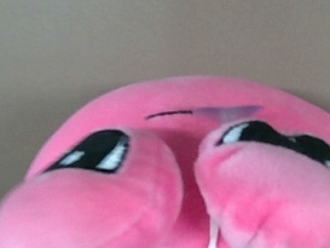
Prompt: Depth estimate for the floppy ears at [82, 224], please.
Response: 0.116 m

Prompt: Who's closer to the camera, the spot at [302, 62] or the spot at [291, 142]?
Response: The spot at [291, 142]

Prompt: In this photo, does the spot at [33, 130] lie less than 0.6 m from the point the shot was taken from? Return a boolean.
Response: True

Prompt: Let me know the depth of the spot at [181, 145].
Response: 0.165 m

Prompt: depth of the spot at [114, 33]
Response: 0.304 m

